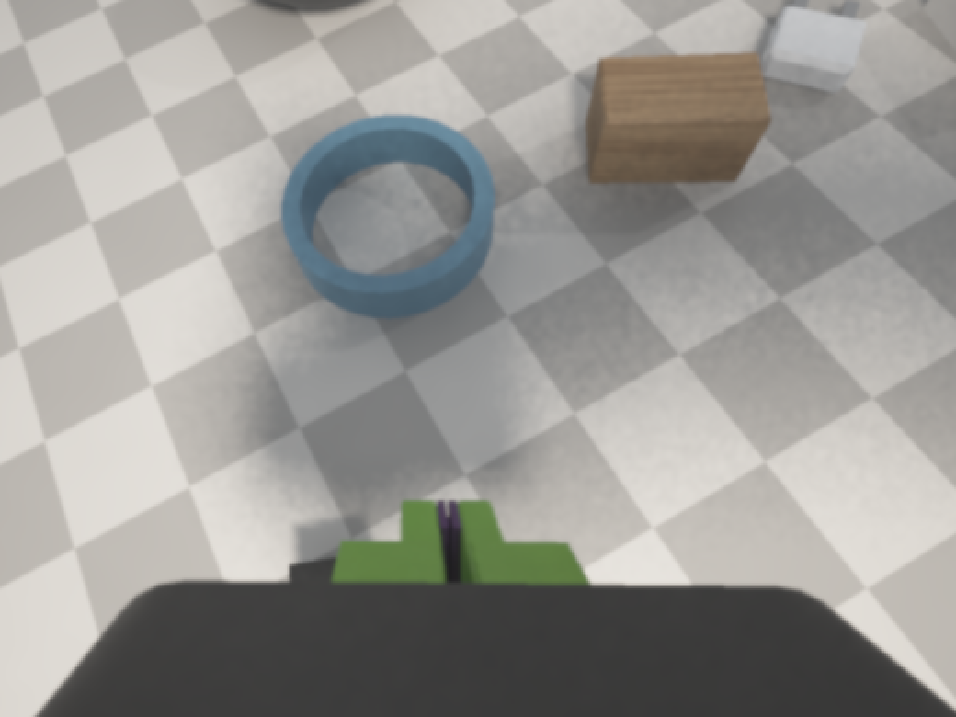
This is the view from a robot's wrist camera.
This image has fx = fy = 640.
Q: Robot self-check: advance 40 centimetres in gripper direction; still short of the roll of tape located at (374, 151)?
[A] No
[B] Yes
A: [A] No
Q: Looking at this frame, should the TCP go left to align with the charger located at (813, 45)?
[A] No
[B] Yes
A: [A] No
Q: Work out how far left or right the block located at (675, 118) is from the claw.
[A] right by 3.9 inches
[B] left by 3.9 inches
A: [A] right by 3.9 inches
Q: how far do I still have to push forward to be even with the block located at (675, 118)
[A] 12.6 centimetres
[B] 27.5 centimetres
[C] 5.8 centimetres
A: [A] 12.6 centimetres
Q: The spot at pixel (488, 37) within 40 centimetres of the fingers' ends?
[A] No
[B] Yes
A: [B] Yes
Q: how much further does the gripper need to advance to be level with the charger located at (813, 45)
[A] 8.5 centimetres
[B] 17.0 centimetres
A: [B] 17.0 centimetres
